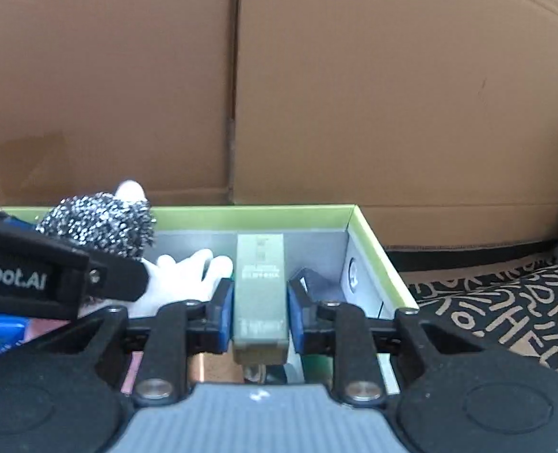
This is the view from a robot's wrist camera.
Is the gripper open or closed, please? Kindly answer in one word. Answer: Closed
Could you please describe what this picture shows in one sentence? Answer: A black gripper with blue fingertips holds a small, pale green box over a green-rimmed bin of assorted items, with brown cardboard behind it.
Let me know the depth of the tall brown cardboard wall @ column 239, row 58. Answer: 22.9 cm.
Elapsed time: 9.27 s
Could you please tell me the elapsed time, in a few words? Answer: 9.27 seconds
Along the viewing direction, how far away is the surface at column 536, row 47? Answer: 25.5 cm.
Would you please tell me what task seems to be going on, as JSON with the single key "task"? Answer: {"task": "moving a small box into or out of a bin of assorted items"}
Which of the surface at column 208, row 450 and the surface at column 494, row 15 is at the front, depth-wise? Answer: The surface at column 208, row 450.
Straight-line distance, the tall brown cardboard wall @ column 239, row 58 to the surface at column 208, row 450? Answer: 23.7 cm.
